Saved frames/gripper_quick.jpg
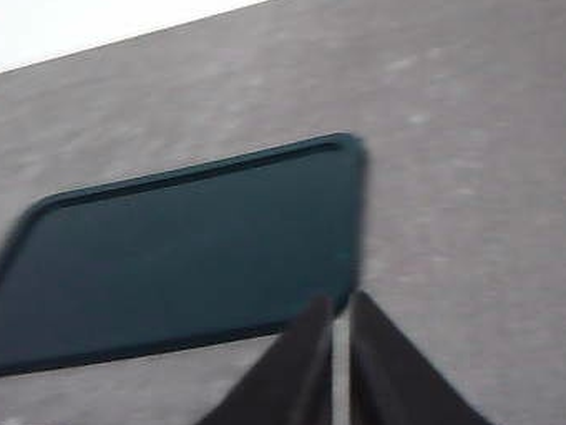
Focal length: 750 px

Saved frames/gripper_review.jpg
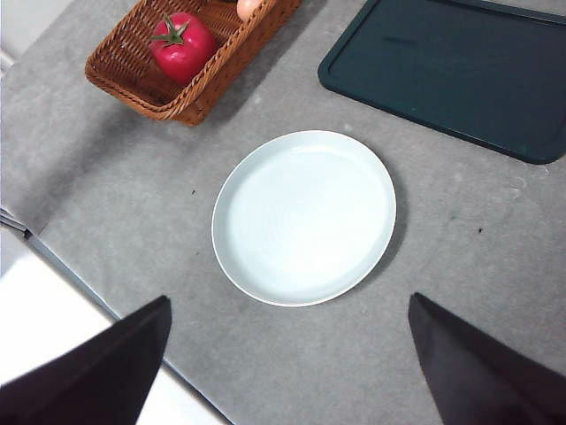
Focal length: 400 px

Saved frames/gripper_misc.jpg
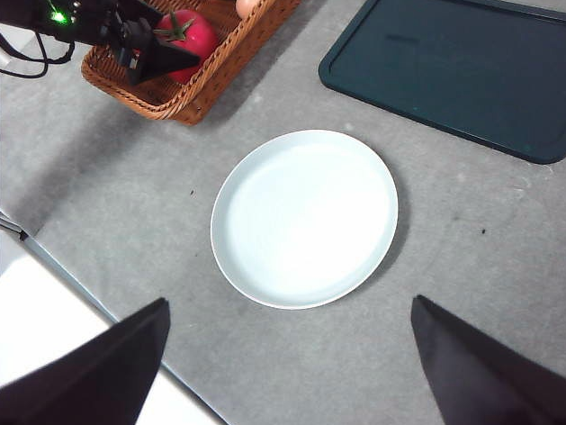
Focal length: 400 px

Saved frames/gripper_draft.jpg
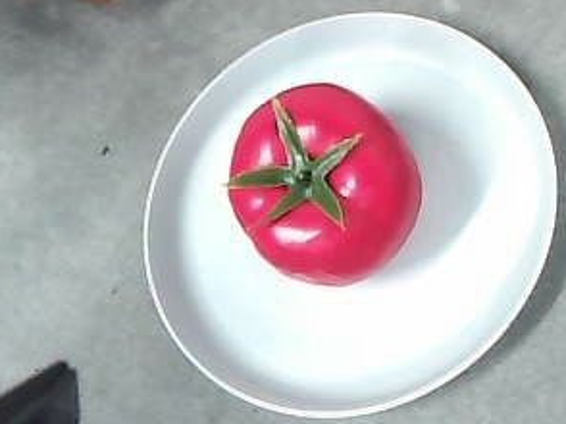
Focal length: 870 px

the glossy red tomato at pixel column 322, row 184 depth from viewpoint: 32.3 cm
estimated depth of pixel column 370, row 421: 35.4 cm
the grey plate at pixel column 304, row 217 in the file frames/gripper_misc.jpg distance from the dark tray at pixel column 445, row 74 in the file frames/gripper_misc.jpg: 20.7 cm
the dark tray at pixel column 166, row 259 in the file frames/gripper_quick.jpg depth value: 48.2 cm
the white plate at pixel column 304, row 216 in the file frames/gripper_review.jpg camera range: 40.0 cm
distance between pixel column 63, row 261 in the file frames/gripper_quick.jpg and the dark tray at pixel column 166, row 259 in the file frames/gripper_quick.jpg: 8.4 cm
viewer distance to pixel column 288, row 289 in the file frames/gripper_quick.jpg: 42.0 cm
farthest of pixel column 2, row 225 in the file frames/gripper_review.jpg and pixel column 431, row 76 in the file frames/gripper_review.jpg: pixel column 2, row 225 in the file frames/gripper_review.jpg
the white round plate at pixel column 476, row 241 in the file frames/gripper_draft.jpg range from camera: 36.0 cm
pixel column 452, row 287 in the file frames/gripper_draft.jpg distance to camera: 35.7 cm
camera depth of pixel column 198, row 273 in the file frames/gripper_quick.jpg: 46.0 cm
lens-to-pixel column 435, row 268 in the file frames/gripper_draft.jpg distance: 36.3 cm
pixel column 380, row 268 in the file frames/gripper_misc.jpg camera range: 36.0 cm
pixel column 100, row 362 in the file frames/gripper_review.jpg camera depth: 8.5 cm
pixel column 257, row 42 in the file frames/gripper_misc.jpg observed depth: 50.3 cm
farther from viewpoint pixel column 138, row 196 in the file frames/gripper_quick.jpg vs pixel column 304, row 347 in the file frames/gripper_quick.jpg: pixel column 138, row 196 in the file frames/gripper_quick.jpg
